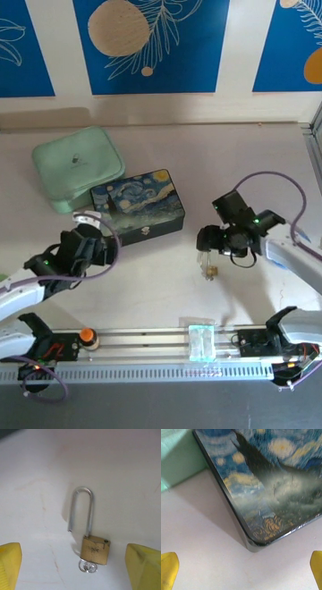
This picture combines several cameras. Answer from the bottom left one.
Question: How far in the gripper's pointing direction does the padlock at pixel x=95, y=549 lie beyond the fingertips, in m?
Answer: 0.052

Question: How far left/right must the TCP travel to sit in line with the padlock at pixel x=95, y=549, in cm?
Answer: 2.4 to the right

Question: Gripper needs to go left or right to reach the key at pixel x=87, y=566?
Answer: right

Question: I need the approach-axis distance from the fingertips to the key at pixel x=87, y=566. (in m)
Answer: 0.059

